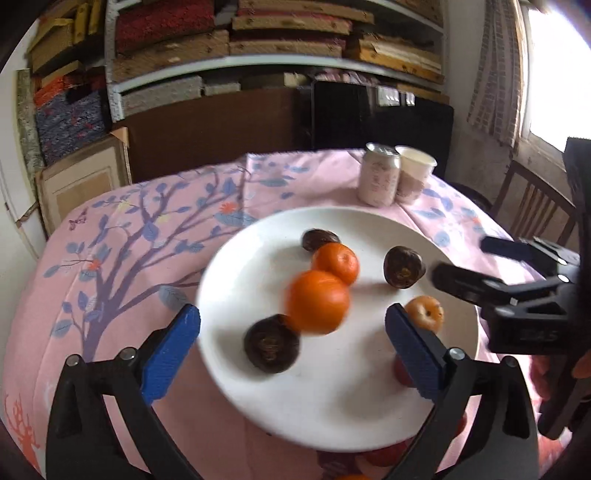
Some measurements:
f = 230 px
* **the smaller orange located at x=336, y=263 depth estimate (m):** 0.192
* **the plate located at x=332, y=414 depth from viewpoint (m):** 0.124
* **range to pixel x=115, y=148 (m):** 0.709
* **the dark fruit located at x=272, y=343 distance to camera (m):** 0.149
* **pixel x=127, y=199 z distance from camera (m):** 0.352
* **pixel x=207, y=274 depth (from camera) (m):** 0.188
